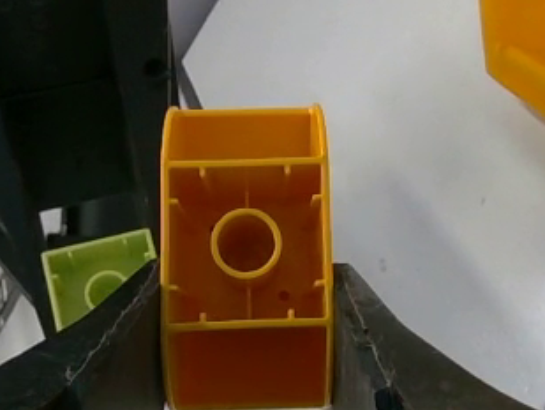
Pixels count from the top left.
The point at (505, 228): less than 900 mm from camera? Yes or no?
Yes

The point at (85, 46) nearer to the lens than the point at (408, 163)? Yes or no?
Yes

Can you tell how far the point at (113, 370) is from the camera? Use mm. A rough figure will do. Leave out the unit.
94

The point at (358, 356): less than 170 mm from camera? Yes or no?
Yes

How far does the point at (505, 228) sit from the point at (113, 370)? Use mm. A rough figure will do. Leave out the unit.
332

